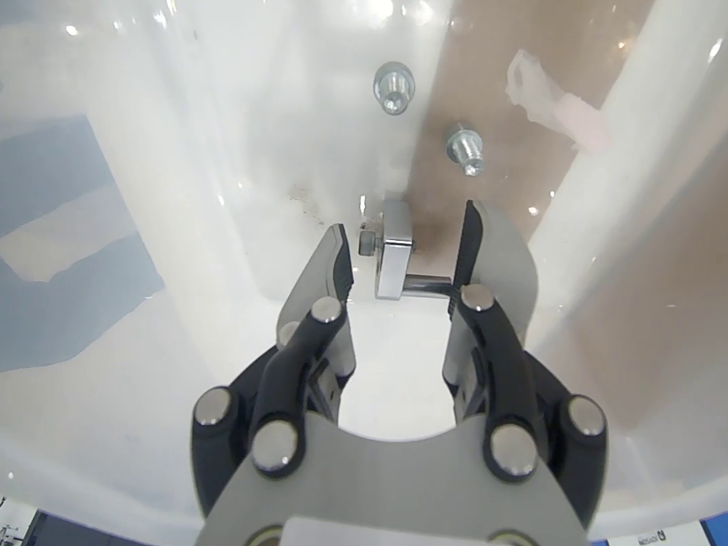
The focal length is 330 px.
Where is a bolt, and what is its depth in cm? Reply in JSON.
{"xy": [462, 141], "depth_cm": 11.3}
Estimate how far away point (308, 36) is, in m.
0.09
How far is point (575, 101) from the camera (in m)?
0.11
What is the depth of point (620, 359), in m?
0.16
